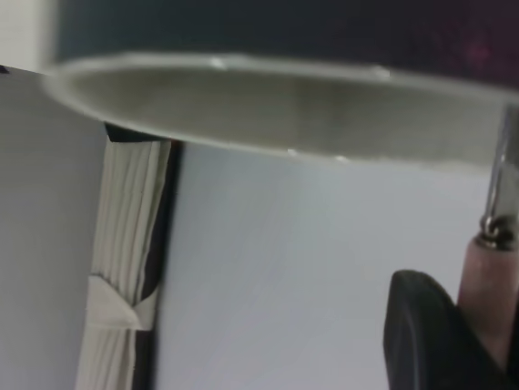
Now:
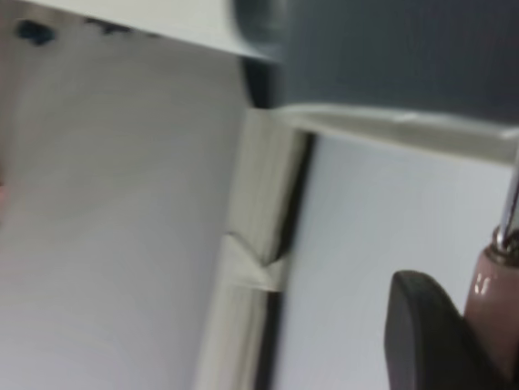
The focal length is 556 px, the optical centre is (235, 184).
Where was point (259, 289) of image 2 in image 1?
[128, 329]
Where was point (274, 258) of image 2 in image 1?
[144, 296]
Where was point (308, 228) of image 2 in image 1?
[176, 260]
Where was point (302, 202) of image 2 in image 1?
[169, 235]
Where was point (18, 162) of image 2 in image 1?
out of view
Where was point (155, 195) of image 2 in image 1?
[9, 241]
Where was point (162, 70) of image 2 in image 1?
[11, 107]
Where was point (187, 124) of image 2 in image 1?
[41, 162]
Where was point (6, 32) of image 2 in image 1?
out of view
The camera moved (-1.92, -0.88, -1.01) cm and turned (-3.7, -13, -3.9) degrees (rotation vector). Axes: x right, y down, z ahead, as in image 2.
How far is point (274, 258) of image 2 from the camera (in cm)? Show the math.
In image 1: (144, 296)
Lens distortion: small
Corrected for the turn = (144, 296) rotated by (3.7, 13, 3.9) degrees = (265, 256)
Parallax in x = 265 - 274 = -9 px, too small to triangulate
Estimated depth ≈ 115.8 cm
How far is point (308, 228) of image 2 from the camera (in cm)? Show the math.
In image 1: (176, 260)
Lens distortion: small
Corrected for the turn = (176, 260) rotated by (3.7, 13, 3.9) degrees = (299, 224)
Parallax in x = 299 - 308 = -9 px, too small to triangulate
Estimated depth ≈ 111.2 cm
